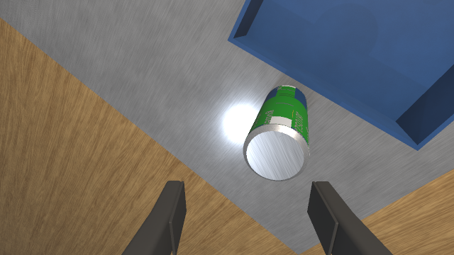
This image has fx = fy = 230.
For alignment with the bin at (362,57), how much vertical motion in the tool frame does the gripper need?
(A) 6.5 centimetres up (B) 6.5 centimetres down
(A)
If the end effector should aim straight at the can at (279,136), what in-plane move is needed?
(A) 2.8 centimetres to the left; 1.7 centimetres up (B) 2.8 centimetres to the right; 1.7 centimetres up
(B)
how far forward must the claw go to be level with the bin at (362,57)
(A) 15.2 centimetres (B) 28.9 centimetres (C) 105.3 centimetres (D) 55.2 centimetres
(A)
